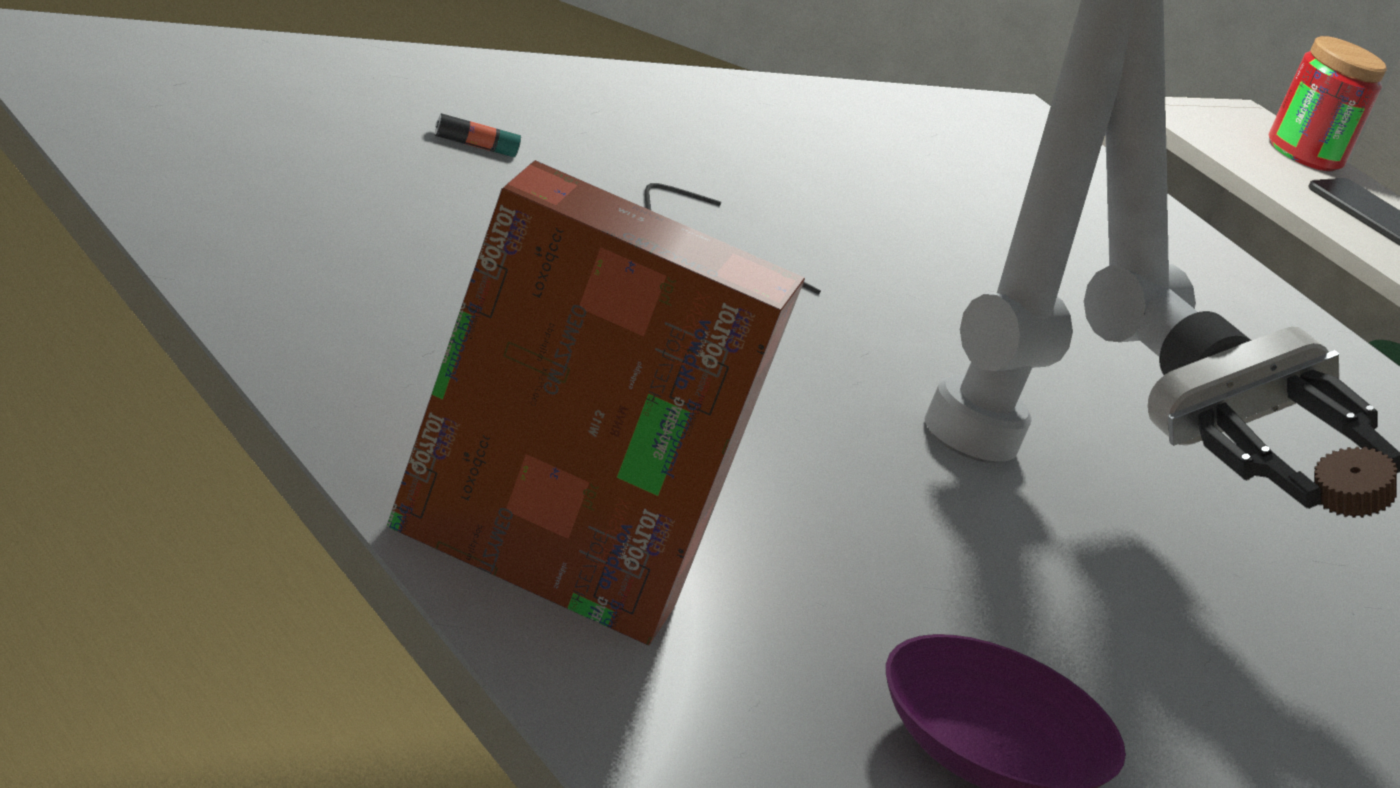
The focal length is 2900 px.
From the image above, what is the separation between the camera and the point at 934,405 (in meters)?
2.062

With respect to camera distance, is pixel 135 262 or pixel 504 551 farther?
pixel 135 262

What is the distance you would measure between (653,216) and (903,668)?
30.7cm

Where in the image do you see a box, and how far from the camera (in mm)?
[592, 399], 1626 mm

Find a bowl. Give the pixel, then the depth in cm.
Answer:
(1001, 715), 172.8 cm

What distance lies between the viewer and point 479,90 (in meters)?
2.361

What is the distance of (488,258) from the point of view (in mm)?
1612

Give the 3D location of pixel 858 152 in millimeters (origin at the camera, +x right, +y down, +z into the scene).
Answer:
(139, -212, 2542)

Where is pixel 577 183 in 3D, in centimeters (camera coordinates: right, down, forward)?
(-6.9, -11.9, 163.8)

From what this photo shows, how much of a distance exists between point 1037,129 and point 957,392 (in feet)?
2.535

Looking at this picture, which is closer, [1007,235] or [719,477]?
[719,477]

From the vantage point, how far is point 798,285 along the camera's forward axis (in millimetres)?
1617

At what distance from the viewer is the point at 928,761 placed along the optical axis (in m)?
1.664

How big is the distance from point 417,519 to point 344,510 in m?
0.044

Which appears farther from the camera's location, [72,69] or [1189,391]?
[72,69]

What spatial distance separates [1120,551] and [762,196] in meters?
0.515

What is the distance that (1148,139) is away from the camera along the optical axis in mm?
1989

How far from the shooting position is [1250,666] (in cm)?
191.3

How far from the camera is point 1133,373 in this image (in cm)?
230.2
